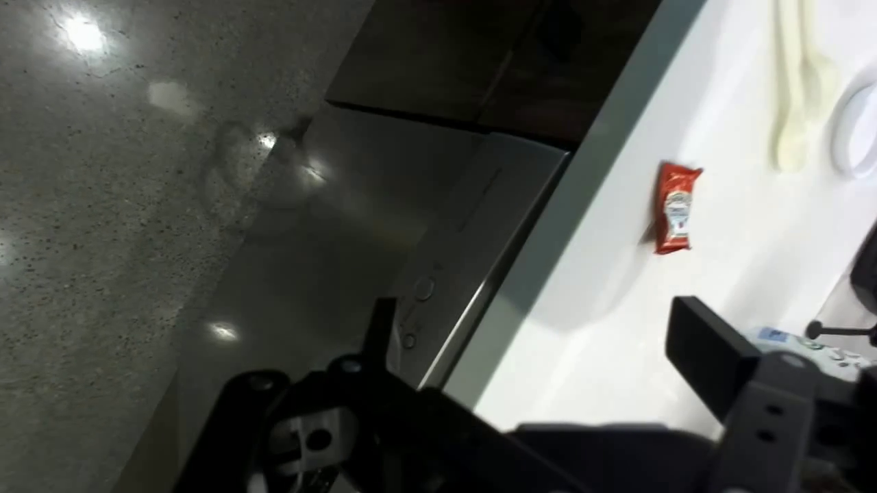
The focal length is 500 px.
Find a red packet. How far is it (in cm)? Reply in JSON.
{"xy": [674, 208], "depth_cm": 35.8}
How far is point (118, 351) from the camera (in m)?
1.020
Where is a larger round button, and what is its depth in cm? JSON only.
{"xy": [424, 288], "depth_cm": 40.8}
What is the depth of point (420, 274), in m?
0.420
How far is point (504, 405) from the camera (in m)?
0.349
